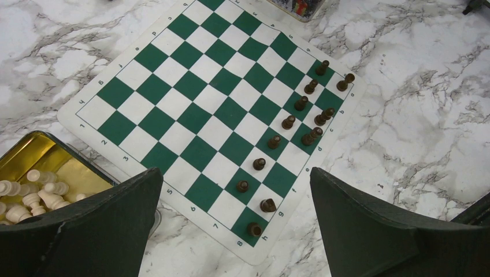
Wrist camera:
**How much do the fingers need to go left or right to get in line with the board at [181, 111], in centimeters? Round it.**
9 centimeters left

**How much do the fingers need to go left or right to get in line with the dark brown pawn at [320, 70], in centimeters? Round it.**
13 centimeters right

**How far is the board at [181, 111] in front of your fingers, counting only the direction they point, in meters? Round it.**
approx. 0.18 meters

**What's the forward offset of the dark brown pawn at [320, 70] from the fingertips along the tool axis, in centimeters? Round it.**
approx. 26 centimeters

